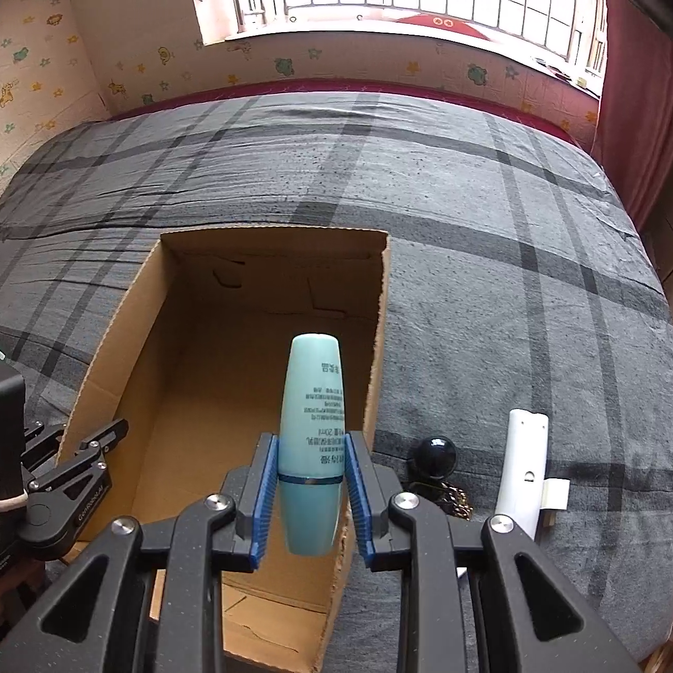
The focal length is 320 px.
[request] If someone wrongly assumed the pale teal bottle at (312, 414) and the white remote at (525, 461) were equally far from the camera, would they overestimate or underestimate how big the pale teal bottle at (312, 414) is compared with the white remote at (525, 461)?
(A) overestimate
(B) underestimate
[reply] A
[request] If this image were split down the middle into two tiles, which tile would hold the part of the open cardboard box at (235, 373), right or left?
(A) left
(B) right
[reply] A
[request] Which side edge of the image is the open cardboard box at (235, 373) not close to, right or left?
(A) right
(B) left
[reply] A
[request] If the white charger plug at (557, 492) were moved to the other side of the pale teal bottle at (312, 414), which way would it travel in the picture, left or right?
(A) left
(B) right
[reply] A
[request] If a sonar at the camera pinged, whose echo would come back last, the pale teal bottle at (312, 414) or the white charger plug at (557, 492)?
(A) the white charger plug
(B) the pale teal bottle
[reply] A
